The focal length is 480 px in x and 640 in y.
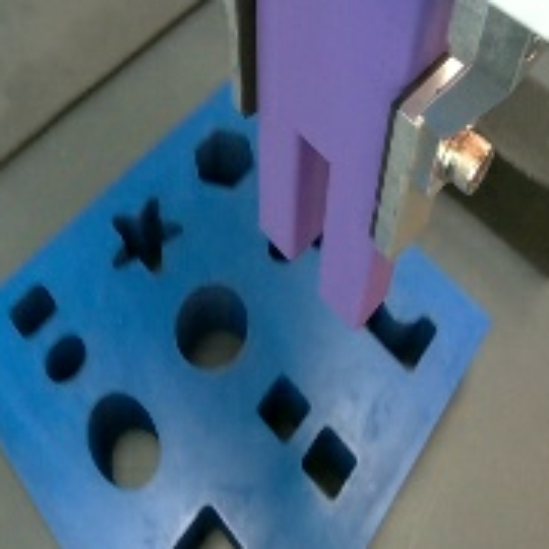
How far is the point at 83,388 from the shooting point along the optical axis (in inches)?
10.54

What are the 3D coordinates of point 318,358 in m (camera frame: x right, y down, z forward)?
(0.026, 0.036, 0.277)

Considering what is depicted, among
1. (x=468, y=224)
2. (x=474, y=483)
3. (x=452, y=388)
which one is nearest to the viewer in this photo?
(x=452, y=388)

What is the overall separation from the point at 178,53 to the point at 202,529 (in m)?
0.322

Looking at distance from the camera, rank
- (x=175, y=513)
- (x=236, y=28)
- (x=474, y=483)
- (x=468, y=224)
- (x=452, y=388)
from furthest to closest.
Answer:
(x=468, y=224), (x=474, y=483), (x=452, y=388), (x=175, y=513), (x=236, y=28)

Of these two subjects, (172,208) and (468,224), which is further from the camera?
(468,224)

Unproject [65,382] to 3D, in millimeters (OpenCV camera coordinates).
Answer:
(-127, 49, 297)

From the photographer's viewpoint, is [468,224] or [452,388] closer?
[452,388]

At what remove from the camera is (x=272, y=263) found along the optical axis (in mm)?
302

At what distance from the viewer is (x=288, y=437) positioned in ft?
1.002

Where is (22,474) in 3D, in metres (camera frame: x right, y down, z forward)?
(-0.128, 0.076, 0.250)

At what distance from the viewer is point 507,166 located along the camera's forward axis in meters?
0.333

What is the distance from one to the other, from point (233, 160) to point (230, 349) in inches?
4.32

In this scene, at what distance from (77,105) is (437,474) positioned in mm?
364

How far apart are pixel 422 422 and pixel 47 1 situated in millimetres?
379

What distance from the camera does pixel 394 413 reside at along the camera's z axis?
26.5 cm

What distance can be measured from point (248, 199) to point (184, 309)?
0.231 feet

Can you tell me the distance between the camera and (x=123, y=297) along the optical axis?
11.43 inches

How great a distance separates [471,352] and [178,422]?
0.561 feet

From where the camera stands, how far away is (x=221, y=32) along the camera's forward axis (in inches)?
18.22

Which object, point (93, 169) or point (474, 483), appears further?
point (93, 169)

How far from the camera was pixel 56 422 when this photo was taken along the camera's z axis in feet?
0.854

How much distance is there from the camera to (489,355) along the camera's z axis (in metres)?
0.333
